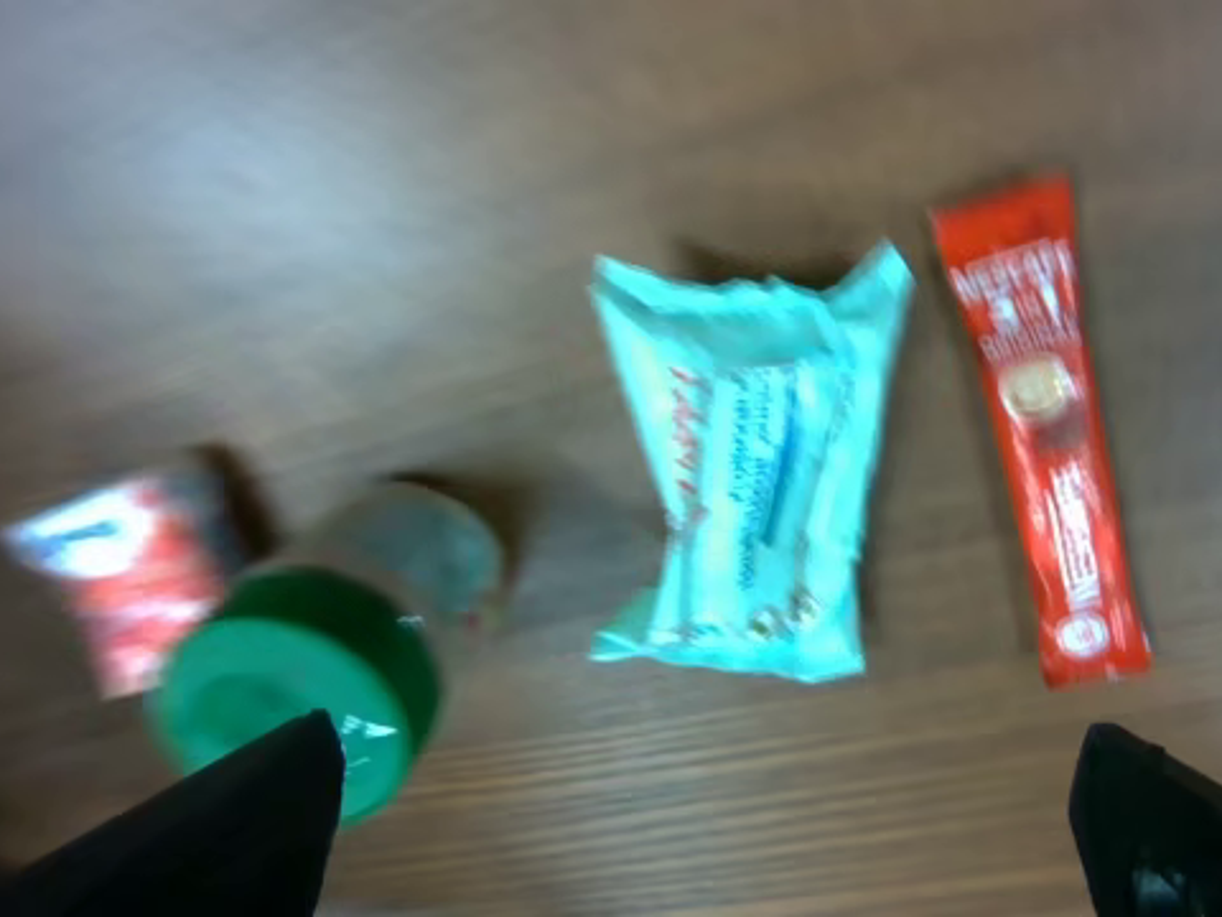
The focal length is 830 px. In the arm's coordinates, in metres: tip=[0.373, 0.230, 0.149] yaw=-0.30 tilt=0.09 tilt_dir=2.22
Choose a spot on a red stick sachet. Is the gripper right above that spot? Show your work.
Red stick sachet: at (1004, 233)
Where the gripper would land: (744, 423)
Gap right in the image ≈ 0.065 m
Gap up in the image ≈ 0.043 m
Image right, in the arm's axes = (cos(yaw), sin(yaw)) = (cos(-0.30), sin(-0.30)) = (0.955, -0.296)
Image up, in the arm's axes = (-sin(yaw), cos(yaw)) = (0.296, 0.955)
Move = gap right × image right + gap up × image up = 0.065 × (0.955, -0.296) + 0.043 × (0.296, 0.955) = (0.075, 0.022) m
New position = tip + move = (0.373, 0.230) + (0.075, 0.022) = (0.448, 0.252) m
Length of the move = √(0.075² + 0.022²) = 0.078 m
Lined up (within 0.02 m)? 0.078 ≥ 0.02, so no
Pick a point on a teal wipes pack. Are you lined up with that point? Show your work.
Teal wipes pack: at (754, 360)
Where the gripper would land: (744, 423)
Gap right in the image ≈ 0.002 m
Gap up in the image ≈ 0.015 m
Image right, in the arm's axes = (cos(yaw), sin(yaw)) = (cos(-0.30), sin(-0.30)) = (0.955, -0.296)
Image up, in the arm's axes = (-sin(yaw), cos(yaw)) = (0.296, 0.955)
Move = gap right × image right + gap up × image up = 0.002 × (0.955, -0.296) + 0.015 × (0.296, 0.955) = (0.006, 0.014) m
New position = tip + move = (0.373, 0.230) + (0.006, 0.014) = (0.379, 0.244) m
Length of the move = √(0.006² + 0.014²) = 0.015 m
Lined up (within 0.02 m)? 0.015 < 0.02, so yes
